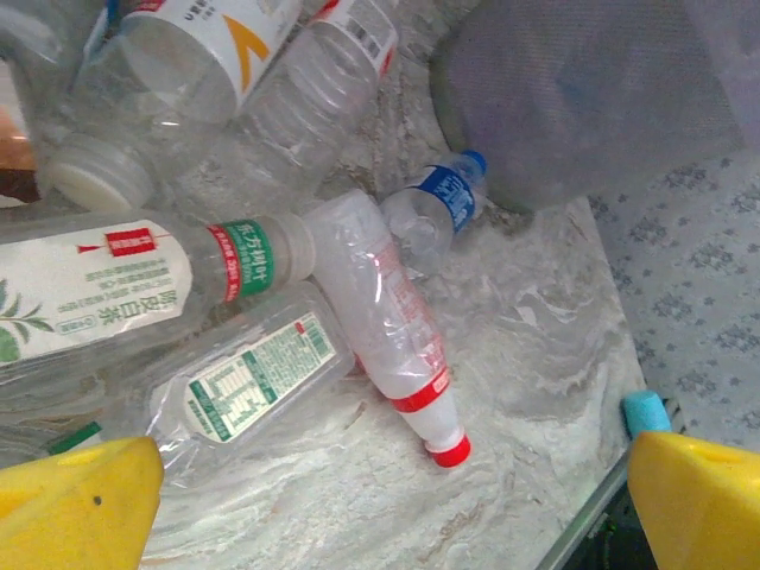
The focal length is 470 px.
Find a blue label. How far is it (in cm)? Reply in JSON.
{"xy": [444, 183], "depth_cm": 34.4}
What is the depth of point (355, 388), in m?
0.320
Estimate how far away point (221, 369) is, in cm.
20.2
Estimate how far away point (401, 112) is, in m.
0.414
